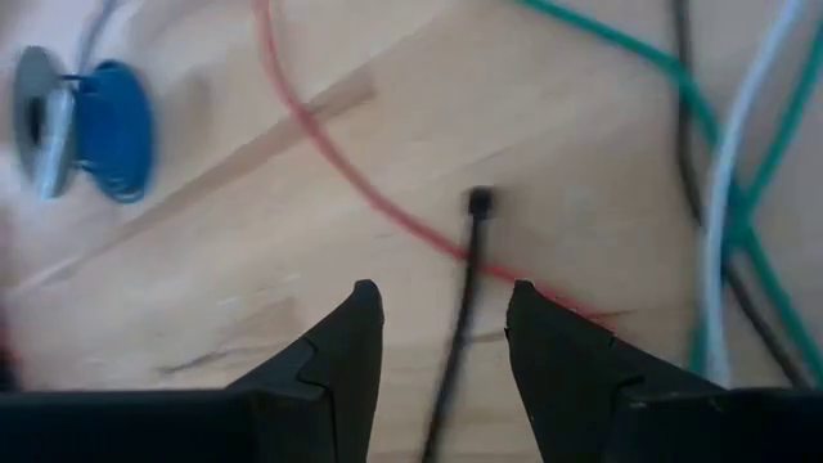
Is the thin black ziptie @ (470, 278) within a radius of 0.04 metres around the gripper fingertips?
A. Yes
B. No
A
